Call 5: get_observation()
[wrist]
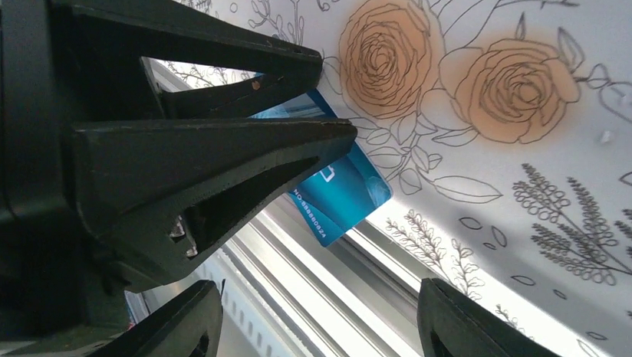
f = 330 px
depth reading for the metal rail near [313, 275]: 17 cm.
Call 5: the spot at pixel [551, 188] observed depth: 8 cm.
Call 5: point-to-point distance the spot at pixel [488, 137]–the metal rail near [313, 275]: 11 cm.
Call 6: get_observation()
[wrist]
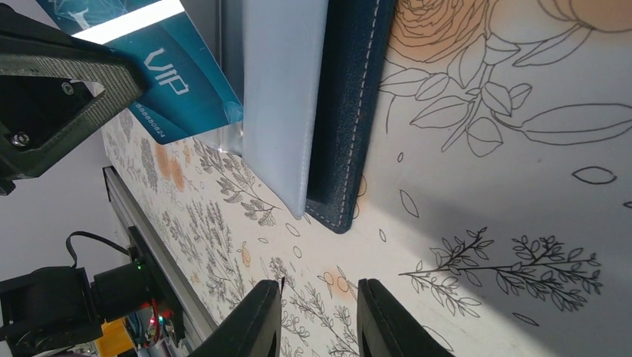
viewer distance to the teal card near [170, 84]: 15 cm.
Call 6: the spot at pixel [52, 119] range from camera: 16 cm.
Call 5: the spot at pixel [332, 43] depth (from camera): 12 cm.
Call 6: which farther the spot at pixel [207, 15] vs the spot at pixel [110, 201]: The spot at pixel [110, 201].
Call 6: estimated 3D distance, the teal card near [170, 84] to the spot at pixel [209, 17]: 4 cm.
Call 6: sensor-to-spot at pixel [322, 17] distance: 10 cm.
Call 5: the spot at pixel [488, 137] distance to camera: 9 cm.
